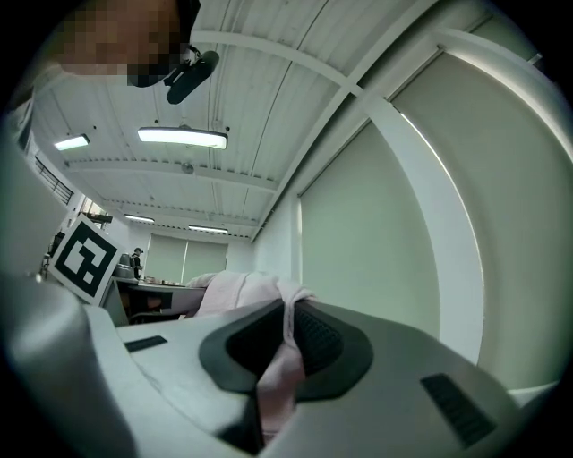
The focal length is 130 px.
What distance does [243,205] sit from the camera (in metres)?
3.350

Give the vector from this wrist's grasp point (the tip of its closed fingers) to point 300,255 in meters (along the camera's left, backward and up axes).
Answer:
(-0.191, -1.892, -0.269)

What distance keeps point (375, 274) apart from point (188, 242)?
606.5 centimetres

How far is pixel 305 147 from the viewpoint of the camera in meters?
1.564

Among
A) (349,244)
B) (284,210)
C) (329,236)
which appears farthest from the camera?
(284,210)

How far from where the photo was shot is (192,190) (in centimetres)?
264.2

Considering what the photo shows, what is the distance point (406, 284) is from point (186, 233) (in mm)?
6278

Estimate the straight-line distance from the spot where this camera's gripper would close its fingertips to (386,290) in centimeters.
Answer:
101.8

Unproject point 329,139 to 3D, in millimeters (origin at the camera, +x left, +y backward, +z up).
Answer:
(-468, -1334, 1076)

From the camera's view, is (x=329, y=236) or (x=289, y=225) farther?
(x=289, y=225)

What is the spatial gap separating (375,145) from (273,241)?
8.023ft

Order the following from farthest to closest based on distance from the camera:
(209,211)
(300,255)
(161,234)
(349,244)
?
(161,234) > (209,211) > (300,255) > (349,244)

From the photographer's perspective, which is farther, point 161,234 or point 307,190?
point 161,234

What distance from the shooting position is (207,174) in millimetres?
2009

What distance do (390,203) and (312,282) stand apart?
1.237 metres

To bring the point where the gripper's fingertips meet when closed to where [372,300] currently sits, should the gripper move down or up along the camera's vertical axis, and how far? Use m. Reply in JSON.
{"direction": "down", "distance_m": 0.440}

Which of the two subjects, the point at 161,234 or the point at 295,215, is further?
the point at 161,234

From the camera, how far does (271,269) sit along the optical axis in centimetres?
274.7

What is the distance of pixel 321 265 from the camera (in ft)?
4.975

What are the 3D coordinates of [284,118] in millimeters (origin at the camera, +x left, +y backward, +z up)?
(47, -1366, 1416)

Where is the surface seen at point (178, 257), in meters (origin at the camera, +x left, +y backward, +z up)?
(4.268, -4.416, -0.908)

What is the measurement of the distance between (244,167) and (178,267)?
4.753 meters

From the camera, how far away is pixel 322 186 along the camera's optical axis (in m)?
1.719

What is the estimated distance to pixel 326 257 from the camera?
4.808 ft

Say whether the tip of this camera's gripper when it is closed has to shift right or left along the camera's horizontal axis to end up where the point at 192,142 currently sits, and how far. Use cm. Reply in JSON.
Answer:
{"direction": "left", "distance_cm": 113.0}

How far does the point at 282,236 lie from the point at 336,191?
1.273 m

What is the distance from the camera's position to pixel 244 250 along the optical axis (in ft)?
17.576
